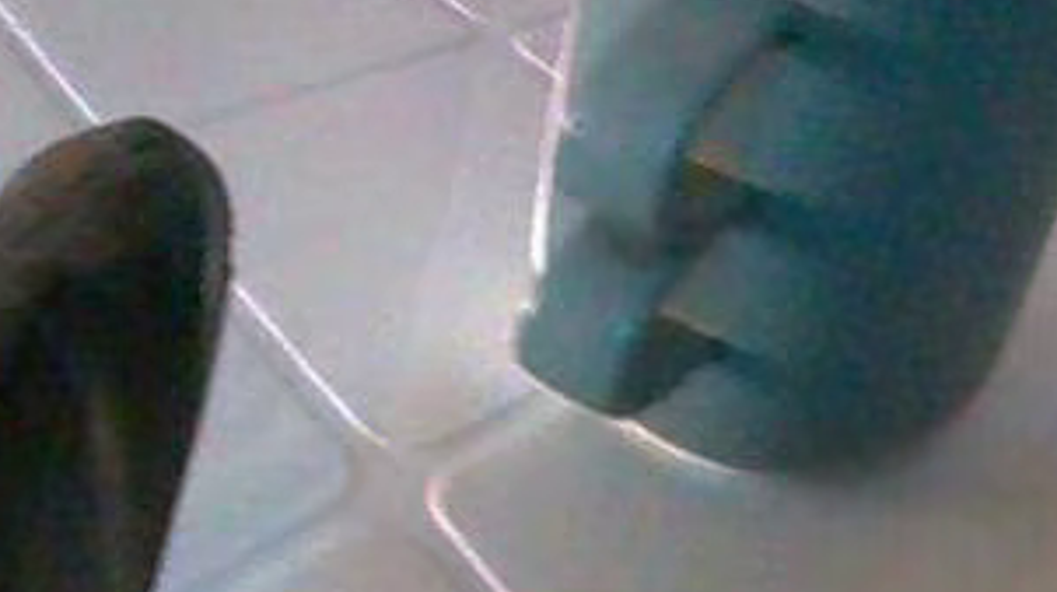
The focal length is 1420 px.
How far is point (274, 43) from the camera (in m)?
0.321
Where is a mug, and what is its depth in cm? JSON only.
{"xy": [845, 124], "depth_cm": 18.6}
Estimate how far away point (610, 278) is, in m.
0.191
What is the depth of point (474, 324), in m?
0.234
